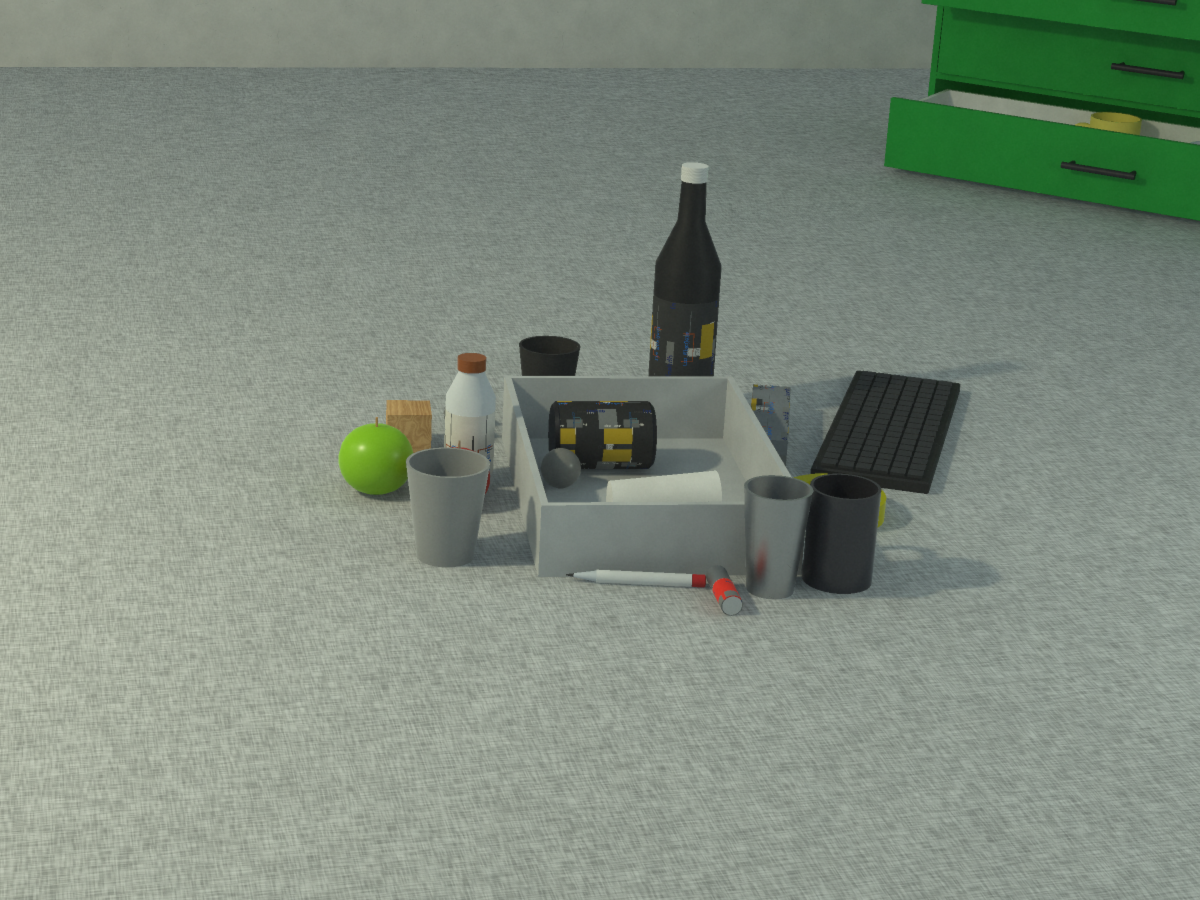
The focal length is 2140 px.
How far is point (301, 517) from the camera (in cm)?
217.3
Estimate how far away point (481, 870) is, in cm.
157.0
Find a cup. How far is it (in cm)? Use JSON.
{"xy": [446, 503], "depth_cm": 204.2}
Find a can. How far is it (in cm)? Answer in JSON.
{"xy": [605, 433], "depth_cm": 229.0}
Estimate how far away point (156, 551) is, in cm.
207.6
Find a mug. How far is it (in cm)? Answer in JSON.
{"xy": [841, 533], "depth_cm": 204.1}
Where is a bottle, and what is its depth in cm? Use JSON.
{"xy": [686, 288], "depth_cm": 241.8}
